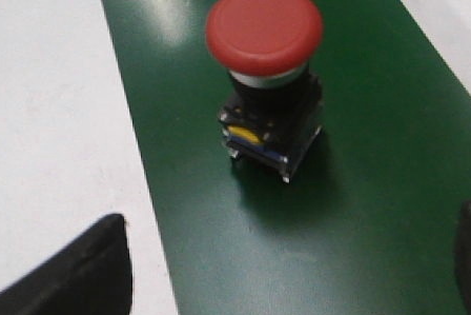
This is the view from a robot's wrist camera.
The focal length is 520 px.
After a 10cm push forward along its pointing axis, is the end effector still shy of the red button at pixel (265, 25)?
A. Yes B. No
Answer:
B
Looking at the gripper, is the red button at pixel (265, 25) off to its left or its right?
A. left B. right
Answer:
A
